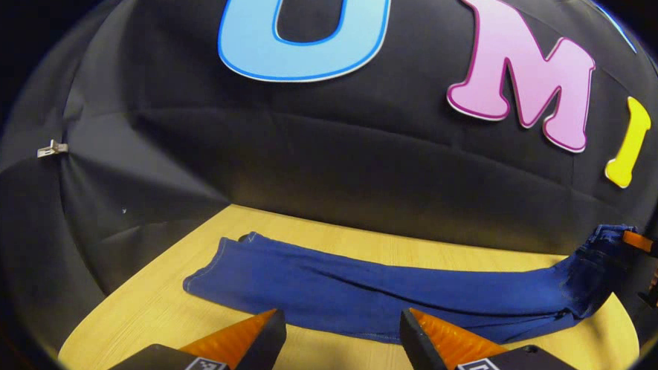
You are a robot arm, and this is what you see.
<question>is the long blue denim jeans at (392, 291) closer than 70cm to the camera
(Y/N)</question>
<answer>Y</answer>
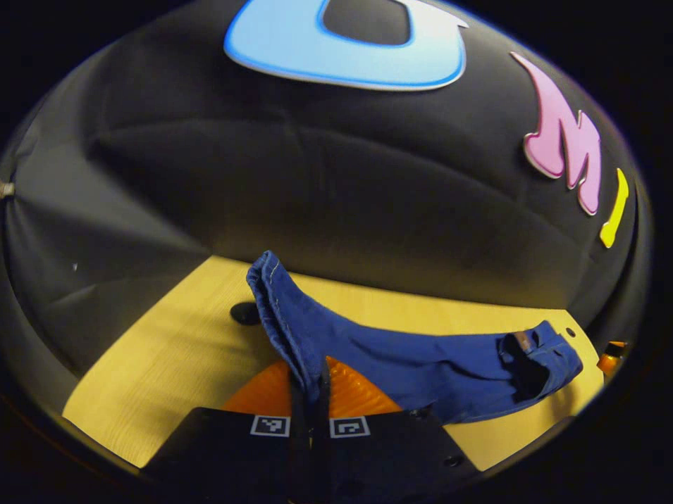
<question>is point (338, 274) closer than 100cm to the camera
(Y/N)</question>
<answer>Y</answer>
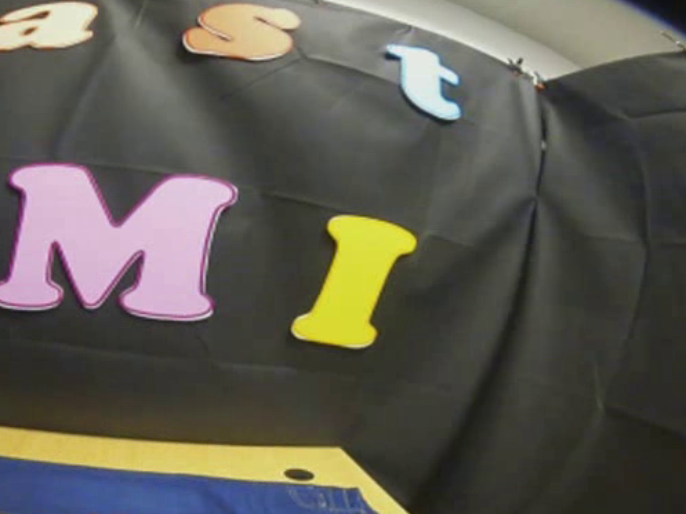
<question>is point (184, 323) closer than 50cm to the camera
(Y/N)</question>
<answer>N</answer>
